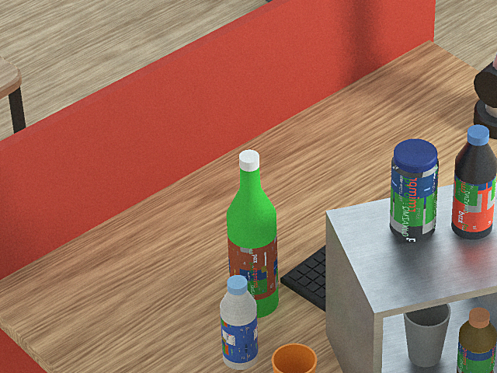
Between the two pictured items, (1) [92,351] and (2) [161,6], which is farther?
(2) [161,6]

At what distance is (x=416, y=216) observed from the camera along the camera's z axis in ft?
8.310

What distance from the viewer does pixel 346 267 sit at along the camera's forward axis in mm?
2571

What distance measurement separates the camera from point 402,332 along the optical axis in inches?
109.31

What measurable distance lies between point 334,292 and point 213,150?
514 mm

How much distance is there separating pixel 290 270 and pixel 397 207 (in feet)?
1.297

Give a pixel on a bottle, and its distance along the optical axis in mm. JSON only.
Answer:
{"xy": [477, 343], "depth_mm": 2628}

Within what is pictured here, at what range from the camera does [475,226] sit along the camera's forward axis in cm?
255.5

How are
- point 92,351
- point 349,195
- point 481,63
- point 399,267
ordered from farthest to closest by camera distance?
point 481,63
point 349,195
point 92,351
point 399,267

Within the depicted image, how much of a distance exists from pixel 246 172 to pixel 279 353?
10.69 inches

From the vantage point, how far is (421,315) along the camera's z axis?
2722 millimetres

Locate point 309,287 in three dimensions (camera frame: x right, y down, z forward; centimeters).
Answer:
(9.7, 15.9, 285.2)

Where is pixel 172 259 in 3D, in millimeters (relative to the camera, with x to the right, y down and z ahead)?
(-123, 120, 2933)

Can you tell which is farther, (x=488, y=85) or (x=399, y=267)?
(x=488, y=85)

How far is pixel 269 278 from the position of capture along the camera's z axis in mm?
2782

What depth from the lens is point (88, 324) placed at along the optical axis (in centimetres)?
282.8

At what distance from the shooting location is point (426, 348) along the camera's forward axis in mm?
2686

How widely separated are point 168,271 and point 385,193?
403 millimetres
